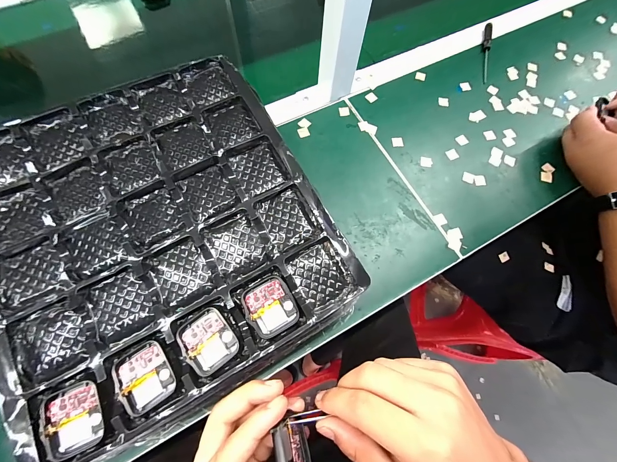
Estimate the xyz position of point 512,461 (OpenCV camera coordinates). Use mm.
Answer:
(138, 156, 180)

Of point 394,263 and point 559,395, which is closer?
point 394,263

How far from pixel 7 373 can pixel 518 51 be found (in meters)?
0.782

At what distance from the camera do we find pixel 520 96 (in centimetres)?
45.4

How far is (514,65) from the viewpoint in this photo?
471 mm

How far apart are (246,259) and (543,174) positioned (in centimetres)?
46.1

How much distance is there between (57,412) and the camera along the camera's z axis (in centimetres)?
18.6

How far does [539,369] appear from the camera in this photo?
1040 mm

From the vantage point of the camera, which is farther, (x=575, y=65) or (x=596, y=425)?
(x=596, y=425)

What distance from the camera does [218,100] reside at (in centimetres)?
27.5

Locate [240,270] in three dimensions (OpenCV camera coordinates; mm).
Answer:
(-58, 34, 228)

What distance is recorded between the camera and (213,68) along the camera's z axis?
11.17 inches

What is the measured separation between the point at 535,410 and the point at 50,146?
4.999 feet

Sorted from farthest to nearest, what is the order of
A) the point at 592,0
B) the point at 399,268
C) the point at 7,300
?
the point at 592,0 > the point at 399,268 > the point at 7,300

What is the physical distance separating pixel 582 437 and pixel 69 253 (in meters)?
1.561

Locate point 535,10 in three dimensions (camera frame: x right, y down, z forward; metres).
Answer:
(0.436, -0.426, 0.514)

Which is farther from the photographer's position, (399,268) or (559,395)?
(559,395)

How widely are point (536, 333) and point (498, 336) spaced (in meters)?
0.209

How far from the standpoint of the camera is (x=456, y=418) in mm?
155

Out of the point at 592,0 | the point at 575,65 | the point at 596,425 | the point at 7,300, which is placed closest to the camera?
the point at 7,300

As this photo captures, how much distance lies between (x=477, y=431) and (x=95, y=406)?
0.256m

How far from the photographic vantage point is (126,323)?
0.210m

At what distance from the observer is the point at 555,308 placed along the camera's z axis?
0.468 metres
